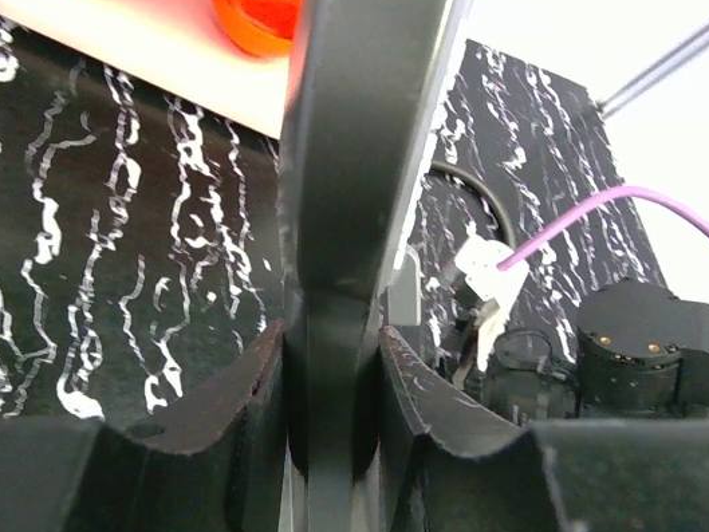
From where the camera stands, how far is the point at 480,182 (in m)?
0.640

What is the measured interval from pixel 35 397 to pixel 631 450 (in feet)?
1.215

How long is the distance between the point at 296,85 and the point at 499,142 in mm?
684

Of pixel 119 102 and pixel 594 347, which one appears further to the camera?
pixel 119 102

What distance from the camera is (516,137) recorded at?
74.6cm

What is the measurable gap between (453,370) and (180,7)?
0.406m

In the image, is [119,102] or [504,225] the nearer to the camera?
[119,102]

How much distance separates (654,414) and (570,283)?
1.298ft

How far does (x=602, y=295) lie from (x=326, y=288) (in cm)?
25.1

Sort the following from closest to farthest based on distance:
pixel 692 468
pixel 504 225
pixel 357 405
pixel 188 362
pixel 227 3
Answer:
pixel 692 468, pixel 357 405, pixel 188 362, pixel 227 3, pixel 504 225

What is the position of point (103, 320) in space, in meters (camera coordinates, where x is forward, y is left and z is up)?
(0.363, 0.177, -0.039)

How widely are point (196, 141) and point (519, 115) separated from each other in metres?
0.506

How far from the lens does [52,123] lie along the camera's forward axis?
401mm

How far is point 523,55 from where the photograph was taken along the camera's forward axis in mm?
854

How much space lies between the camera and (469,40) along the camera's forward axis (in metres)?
0.792

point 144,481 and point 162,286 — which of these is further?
point 162,286

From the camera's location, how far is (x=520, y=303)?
60.1 centimetres

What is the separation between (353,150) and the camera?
0.080 meters

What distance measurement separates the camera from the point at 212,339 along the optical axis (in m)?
0.398

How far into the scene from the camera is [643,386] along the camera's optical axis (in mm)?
279

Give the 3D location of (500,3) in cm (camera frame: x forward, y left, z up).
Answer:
(74.9, -20.9, 37.7)

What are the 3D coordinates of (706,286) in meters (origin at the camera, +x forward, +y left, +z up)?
(0.799, -0.534, -0.030)

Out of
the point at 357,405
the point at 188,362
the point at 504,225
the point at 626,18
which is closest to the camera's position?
the point at 357,405
